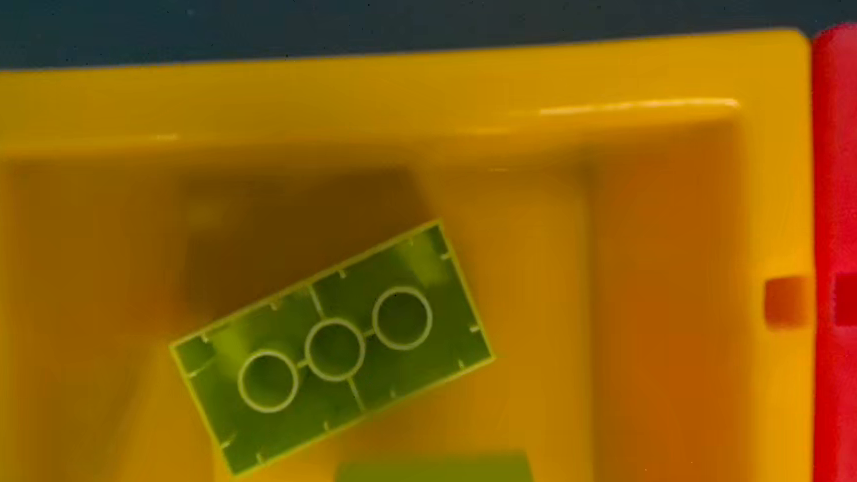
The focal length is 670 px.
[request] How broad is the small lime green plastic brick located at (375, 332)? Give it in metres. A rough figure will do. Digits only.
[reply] 0.03
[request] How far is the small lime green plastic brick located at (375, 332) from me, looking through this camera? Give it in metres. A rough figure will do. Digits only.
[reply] 0.14
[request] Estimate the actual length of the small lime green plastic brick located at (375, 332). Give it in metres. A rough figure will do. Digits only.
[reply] 0.06
